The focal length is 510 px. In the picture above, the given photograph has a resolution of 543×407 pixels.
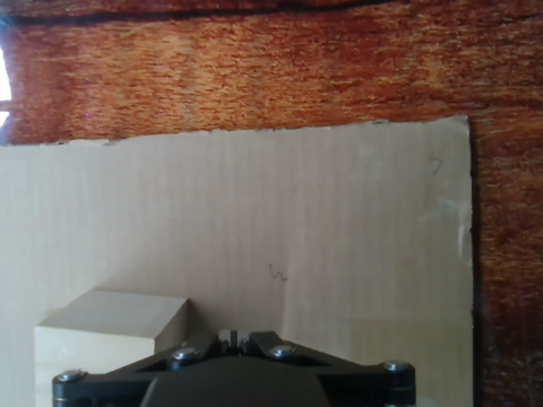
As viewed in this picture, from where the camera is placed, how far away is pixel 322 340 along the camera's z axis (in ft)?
0.933

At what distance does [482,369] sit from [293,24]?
21.1cm

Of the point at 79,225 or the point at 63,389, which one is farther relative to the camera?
the point at 79,225

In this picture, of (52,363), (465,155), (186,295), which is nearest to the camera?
(52,363)

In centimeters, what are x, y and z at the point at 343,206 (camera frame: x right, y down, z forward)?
(3.9, 0.2, 27.7)

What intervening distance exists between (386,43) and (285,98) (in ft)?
0.193

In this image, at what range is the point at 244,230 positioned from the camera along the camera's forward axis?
0.284m

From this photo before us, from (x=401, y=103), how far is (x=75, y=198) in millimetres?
190

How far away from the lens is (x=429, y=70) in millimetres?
270

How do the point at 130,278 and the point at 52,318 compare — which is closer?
the point at 52,318

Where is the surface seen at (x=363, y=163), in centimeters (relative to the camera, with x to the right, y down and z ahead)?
(4.9, -2.1, 27.5)

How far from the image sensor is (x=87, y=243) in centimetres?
29.4

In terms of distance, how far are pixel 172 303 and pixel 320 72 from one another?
0.491ft

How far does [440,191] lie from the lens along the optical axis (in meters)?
0.273

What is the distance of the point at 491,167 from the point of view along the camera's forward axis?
0.272m

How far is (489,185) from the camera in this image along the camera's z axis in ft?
0.896

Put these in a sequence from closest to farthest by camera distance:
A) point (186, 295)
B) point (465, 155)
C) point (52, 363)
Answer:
point (52, 363)
point (465, 155)
point (186, 295)

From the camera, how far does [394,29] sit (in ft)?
0.883

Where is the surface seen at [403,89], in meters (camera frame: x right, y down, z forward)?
(0.069, -0.060, 0.272)

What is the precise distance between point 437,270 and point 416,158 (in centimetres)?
6.0

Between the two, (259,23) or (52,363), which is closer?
(52,363)

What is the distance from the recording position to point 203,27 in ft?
0.914
